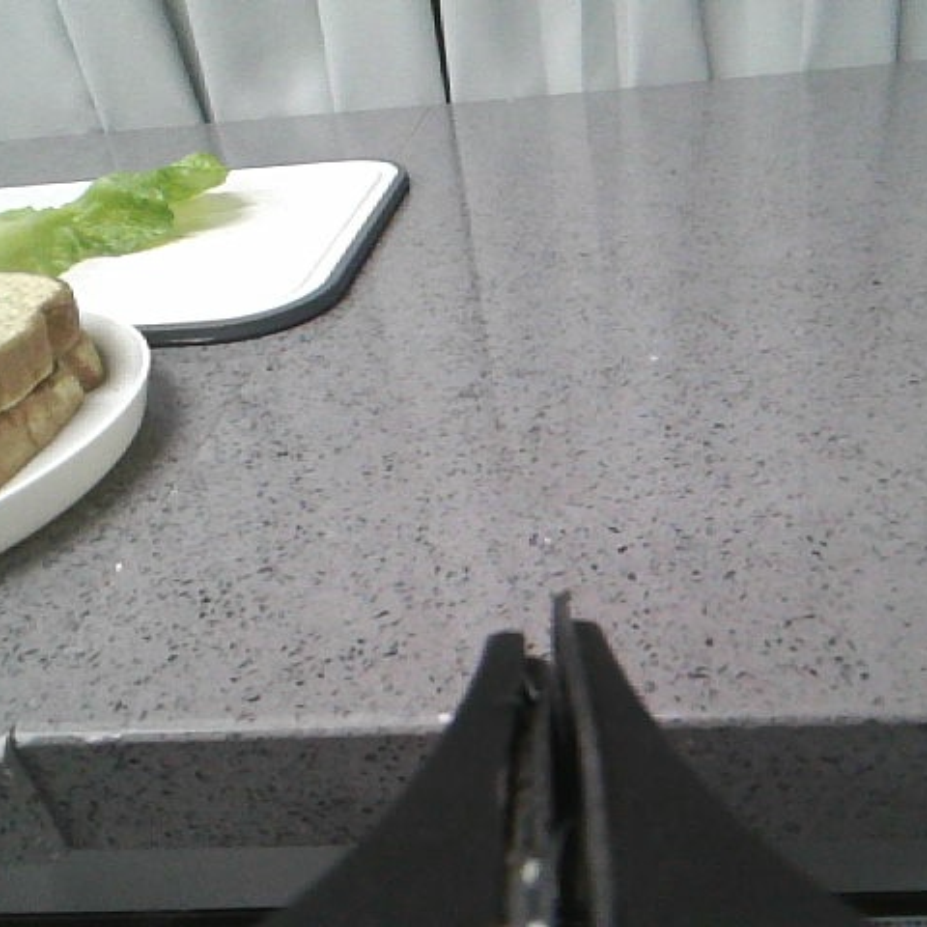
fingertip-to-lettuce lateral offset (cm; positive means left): 21.1
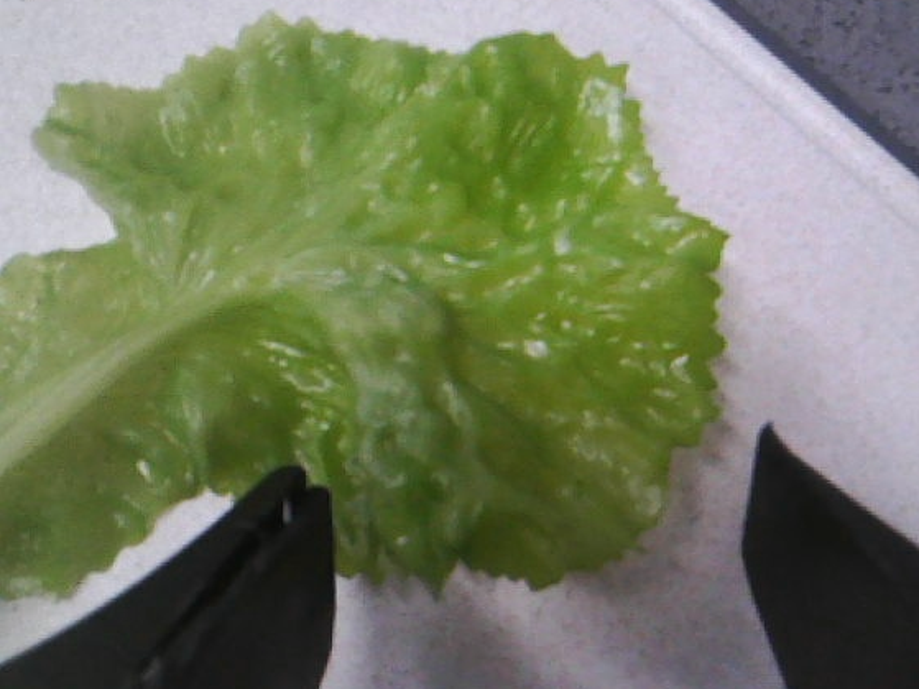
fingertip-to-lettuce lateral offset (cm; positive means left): 2.2
